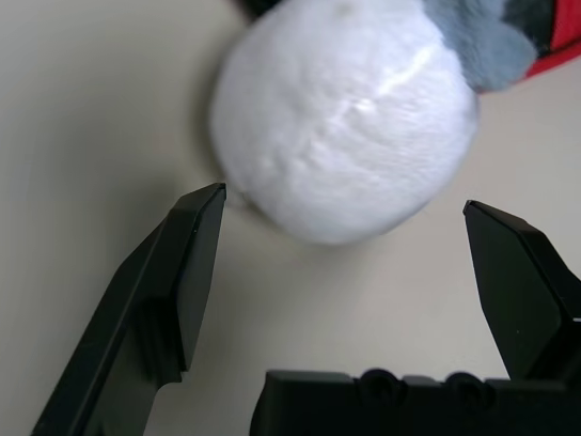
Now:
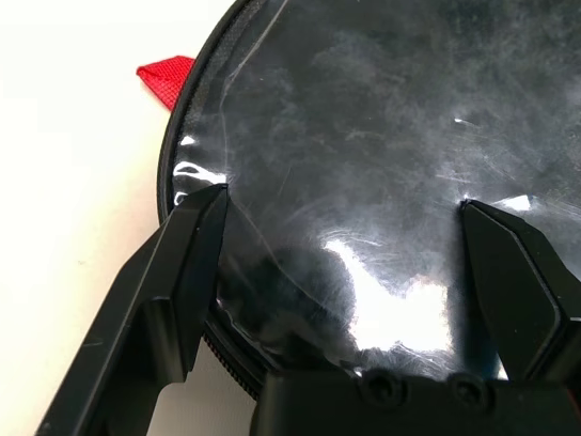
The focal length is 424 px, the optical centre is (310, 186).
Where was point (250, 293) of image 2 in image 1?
moved
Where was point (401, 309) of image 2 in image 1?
out of view
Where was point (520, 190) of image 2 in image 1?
out of view
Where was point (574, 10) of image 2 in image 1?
out of view
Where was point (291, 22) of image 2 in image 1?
out of view
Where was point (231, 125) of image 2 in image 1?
out of view
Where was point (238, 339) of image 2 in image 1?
moved
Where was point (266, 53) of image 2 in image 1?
out of view
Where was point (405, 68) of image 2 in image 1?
out of view
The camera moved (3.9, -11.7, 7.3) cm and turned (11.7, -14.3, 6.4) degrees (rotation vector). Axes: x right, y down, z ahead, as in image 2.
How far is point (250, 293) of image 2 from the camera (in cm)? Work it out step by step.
Same point in image 1: it moved, so can't triangulate
Estimated depth ≈ 11.6 cm
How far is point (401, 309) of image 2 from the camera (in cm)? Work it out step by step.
Same point in image 1: out of view, so can't triangulate
Estimated depth ≈ 11.6 cm
